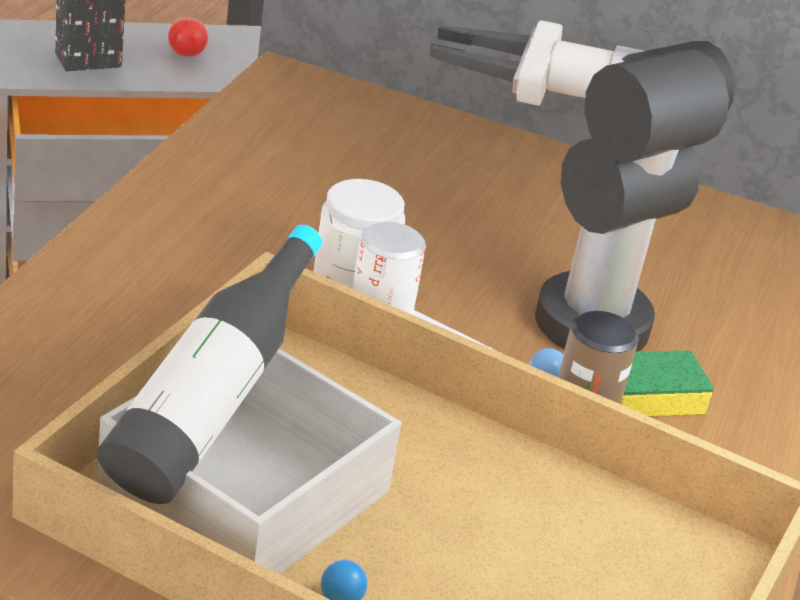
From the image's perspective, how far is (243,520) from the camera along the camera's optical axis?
136.1 centimetres

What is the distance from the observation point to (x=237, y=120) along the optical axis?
2069mm

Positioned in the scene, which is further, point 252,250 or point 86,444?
point 252,250

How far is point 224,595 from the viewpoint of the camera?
1.35 m

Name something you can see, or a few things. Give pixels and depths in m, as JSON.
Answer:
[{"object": "ball", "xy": [344, 581], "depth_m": 1.377}]

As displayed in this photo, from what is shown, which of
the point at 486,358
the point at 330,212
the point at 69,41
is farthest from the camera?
the point at 69,41

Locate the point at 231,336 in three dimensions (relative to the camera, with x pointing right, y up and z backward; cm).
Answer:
(-14.6, -3.2, -143.4)

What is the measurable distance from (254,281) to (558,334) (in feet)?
1.33

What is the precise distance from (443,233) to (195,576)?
0.68 meters

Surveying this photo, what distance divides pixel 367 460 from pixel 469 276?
43.9cm

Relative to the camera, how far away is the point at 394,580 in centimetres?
143.7

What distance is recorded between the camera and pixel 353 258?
1728mm

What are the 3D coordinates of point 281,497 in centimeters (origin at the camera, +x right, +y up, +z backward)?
(-10.7, -17.9, -149.9)

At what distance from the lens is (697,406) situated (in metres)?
1.69

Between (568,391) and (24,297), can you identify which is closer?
(568,391)

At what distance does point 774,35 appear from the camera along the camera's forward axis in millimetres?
1974

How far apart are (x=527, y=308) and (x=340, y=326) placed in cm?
24.3

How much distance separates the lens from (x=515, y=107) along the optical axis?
214.6 cm
